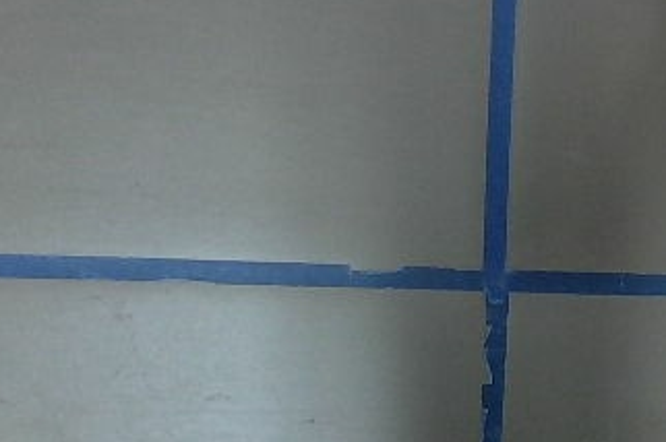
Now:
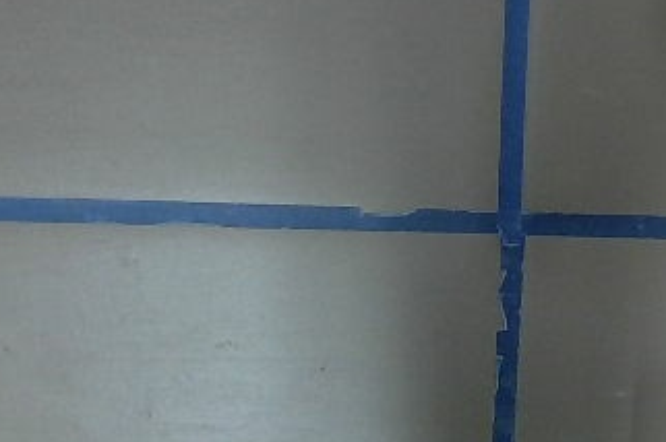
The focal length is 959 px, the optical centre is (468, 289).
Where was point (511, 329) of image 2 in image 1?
[496, 383]
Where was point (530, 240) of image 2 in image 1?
[514, 297]
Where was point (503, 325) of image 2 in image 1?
[488, 379]
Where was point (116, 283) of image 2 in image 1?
[111, 338]
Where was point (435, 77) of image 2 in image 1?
[423, 140]
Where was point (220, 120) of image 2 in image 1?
[214, 181]
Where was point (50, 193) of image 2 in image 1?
[48, 250]
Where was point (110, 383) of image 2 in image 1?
[103, 435]
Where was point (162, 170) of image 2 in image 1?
[157, 228]
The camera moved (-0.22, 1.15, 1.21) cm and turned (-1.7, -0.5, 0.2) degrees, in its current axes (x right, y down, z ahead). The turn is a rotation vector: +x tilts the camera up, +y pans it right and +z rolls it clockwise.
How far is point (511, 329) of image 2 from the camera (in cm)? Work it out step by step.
Match in image 1: (496, 383)
Lens distortion: small
Corrected for the turn = (496, 383) rotated by (1.7, 0.5, -0.2) degrees = (505, 354)
Disparity in y = 354 - 329 = 25 px
Pixels from centre = 354 - 289 = 65 px
Depth = (focal length × move down - pixels from centre × move ahead) / disparity = (959 × 1.15 - 65 × 1.21) / 25 = (1102.85 - 78.65) / 25 = 1024.2 / 25 = 41.0 cm
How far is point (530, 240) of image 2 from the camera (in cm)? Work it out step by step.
Match in image 1: (514, 297)
Lens distortion: small
Corrected for the turn = (514, 297) rotated by (1.7, 0.5, -0.2) degrees = (522, 268)
Disparity in y = 268 - 240 = 28 px
Pixels from centre = 268 - 289 = -21 px
Depth = (focal length × move down - pixels from centre × move ahead) / disparity = (959 × 1.15 - (-21) × 1.21) / 28 = (1102.85 - (-25.41)) / 28 = 1128.26 / 28 = 40.3 cm
